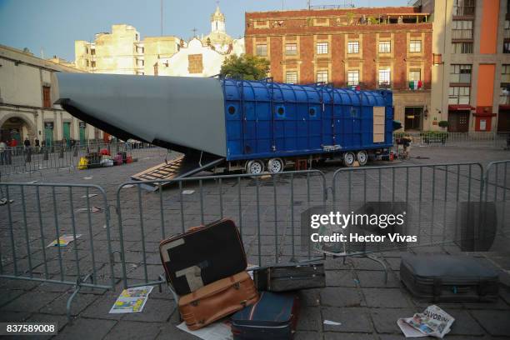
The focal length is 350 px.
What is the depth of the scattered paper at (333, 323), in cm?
304.3
